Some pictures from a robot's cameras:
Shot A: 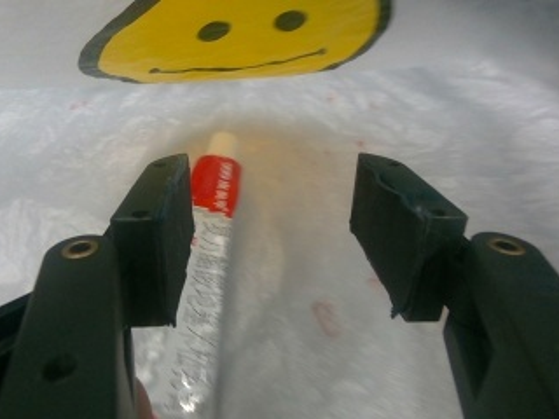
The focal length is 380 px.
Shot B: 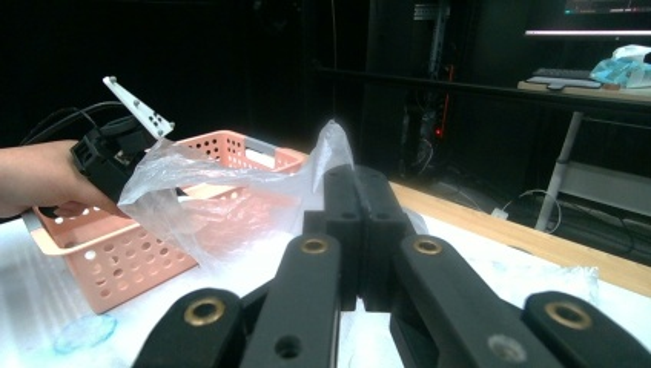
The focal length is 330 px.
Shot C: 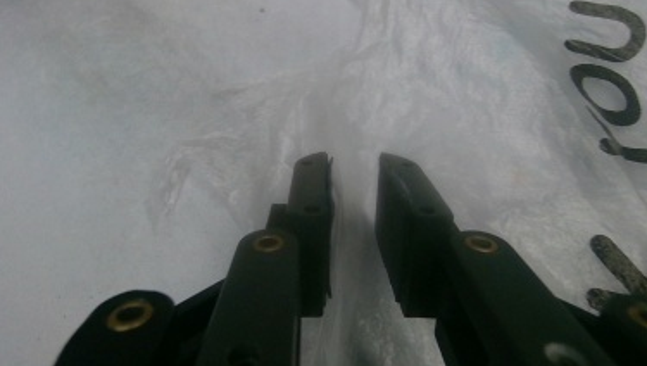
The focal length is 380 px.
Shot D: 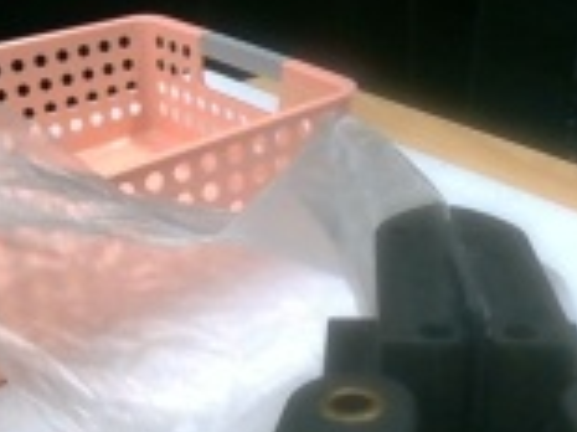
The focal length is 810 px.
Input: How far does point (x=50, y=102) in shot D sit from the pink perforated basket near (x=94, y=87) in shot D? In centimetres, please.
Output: 3.2 centimeters.
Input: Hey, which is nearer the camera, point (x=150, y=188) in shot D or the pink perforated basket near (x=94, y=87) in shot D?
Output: Point (x=150, y=188) in shot D.
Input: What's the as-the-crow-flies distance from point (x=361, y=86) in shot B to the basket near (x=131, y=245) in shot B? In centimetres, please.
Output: 133.3 centimeters.
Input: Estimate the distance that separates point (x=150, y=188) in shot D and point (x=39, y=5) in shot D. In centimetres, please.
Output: 89.1 centimeters.
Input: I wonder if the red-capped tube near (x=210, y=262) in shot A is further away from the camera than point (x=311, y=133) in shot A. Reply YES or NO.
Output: NO.
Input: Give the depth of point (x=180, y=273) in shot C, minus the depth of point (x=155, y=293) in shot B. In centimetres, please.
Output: -23.7 centimeters.
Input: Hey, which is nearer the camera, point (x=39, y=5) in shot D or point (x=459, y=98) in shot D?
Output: Point (x=39, y=5) in shot D.
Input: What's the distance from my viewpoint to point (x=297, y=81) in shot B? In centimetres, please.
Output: 143.4 centimeters.
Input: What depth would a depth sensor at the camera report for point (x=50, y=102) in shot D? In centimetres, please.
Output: 54.4 centimeters.
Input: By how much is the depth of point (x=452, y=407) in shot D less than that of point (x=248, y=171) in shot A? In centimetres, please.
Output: 10.1 centimeters.
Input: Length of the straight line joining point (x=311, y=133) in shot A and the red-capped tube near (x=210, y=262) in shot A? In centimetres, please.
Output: 9.8 centimeters.
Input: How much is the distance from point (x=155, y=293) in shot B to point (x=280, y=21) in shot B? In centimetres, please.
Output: 123.7 centimeters.
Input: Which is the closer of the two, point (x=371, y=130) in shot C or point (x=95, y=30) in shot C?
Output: Point (x=371, y=130) in shot C.
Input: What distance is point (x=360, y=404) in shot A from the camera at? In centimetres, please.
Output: 13.0 centimeters.
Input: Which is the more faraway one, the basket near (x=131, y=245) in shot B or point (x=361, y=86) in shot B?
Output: Point (x=361, y=86) in shot B.
